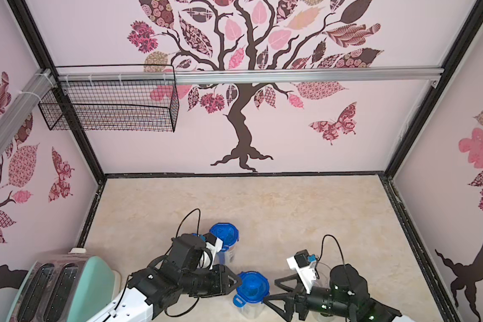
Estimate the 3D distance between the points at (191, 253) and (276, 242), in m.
0.495
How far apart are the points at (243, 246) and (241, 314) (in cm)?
23.3
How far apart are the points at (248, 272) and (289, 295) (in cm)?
15.8
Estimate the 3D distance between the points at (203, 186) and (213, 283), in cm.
59.1
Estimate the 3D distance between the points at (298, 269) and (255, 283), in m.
0.142
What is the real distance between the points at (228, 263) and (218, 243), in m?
0.218
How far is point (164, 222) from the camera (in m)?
1.097
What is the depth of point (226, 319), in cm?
87.8
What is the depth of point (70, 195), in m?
1.069
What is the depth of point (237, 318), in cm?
87.7
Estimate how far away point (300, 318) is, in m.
0.687
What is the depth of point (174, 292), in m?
0.574
